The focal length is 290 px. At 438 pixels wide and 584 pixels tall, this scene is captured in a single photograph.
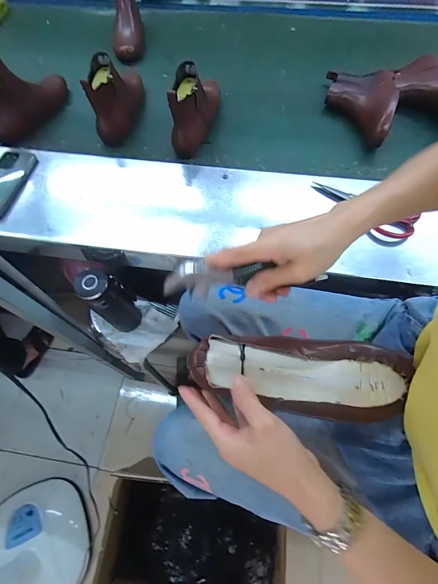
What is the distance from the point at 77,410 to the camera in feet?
3.71

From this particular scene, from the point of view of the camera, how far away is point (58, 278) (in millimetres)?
1221

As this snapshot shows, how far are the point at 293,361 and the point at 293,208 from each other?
1.166ft

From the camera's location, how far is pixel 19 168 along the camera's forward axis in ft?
2.01

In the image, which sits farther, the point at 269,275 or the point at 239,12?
the point at 239,12

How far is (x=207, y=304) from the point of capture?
0.43m

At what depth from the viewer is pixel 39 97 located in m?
0.68

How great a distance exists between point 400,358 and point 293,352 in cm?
12.5

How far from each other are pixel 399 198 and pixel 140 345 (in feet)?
2.12

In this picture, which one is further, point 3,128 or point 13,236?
point 3,128

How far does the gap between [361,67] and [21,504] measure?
1.84m

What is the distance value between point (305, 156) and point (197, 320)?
0.49 m

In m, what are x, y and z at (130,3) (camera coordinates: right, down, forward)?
(-0.244, -0.795, 0.791)

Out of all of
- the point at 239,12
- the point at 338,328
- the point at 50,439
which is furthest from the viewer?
the point at 50,439

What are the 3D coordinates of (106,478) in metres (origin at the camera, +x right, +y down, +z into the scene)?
(-0.403, 0.669, 1.028)

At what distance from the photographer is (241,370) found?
31.4cm

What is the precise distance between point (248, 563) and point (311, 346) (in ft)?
2.71

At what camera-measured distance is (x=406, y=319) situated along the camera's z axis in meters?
0.40

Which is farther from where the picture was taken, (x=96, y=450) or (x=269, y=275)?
(x=96, y=450)

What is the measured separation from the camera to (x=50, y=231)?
0.55 meters

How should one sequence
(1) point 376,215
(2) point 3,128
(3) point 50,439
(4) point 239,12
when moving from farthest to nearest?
(3) point 50,439
(4) point 239,12
(2) point 3,128
(1) point 376,215

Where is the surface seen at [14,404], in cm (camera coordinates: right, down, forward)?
(-80.7, 44.5, 113.1)

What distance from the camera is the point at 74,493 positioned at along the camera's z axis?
1.01 meters
